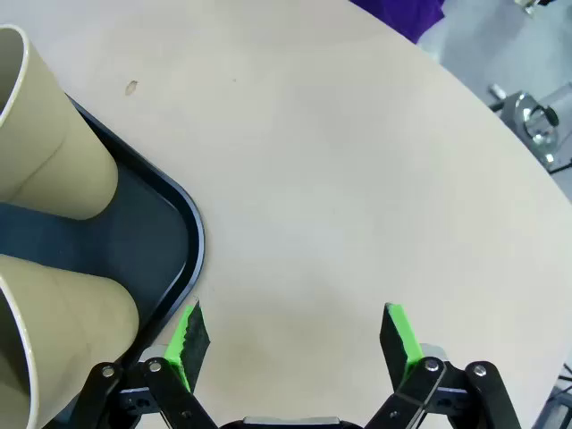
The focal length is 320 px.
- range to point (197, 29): 0.271m.
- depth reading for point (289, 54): 0.278m.
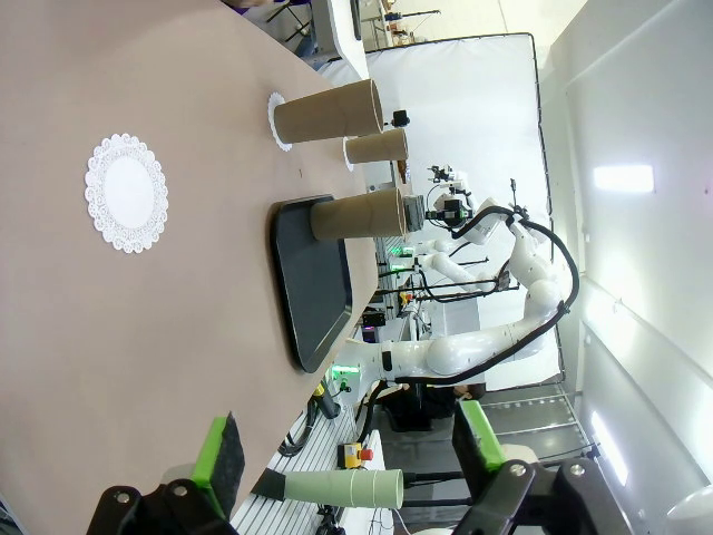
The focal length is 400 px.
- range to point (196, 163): 0.383m.
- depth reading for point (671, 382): 2.001m.
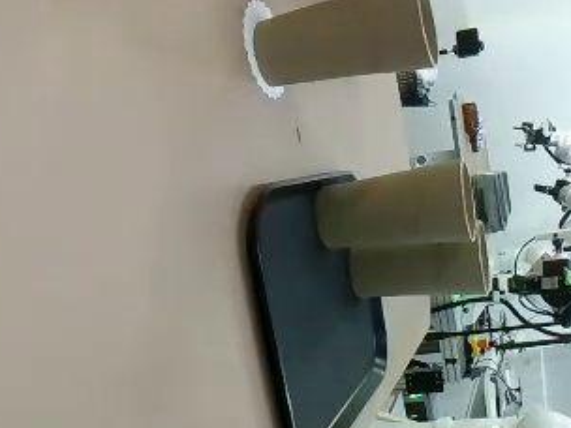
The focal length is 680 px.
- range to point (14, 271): 0.310m.
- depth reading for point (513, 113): 3.472m.
